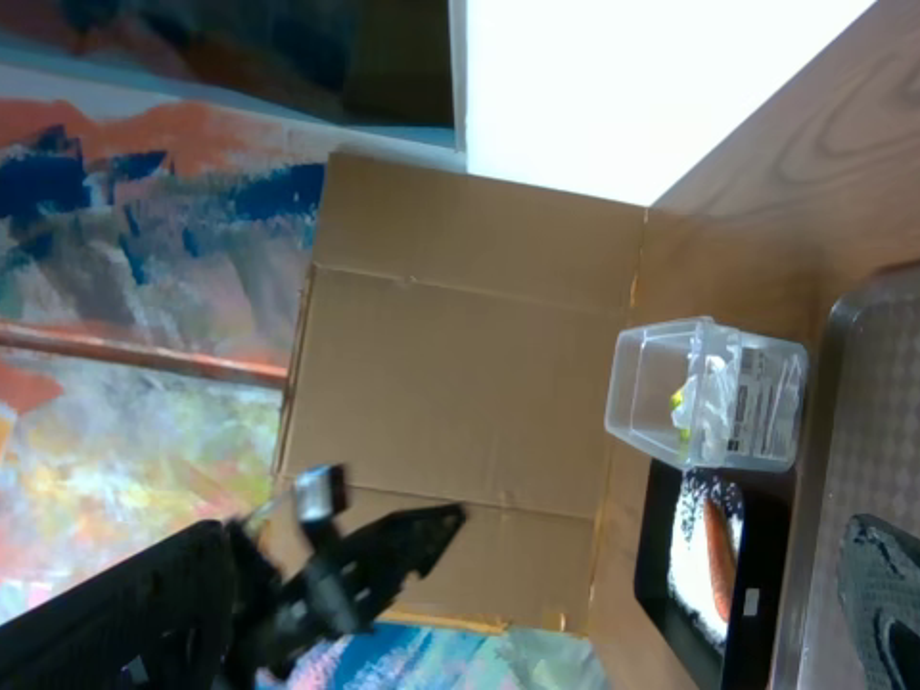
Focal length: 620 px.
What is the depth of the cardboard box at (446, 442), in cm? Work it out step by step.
True size ~ 80.7 cm
Edge pixels: (422, 614), (484, 180)
Apparent size = sqrt((484 - 422)**2 + (614 - 180)**2) = 438 px
Distance from the camera = focal length * true size / apparent size = 620 * 80.7 / 438 = 114.2 cm
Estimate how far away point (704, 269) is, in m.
0.828
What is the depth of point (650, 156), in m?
0.943
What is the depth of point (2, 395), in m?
1.089
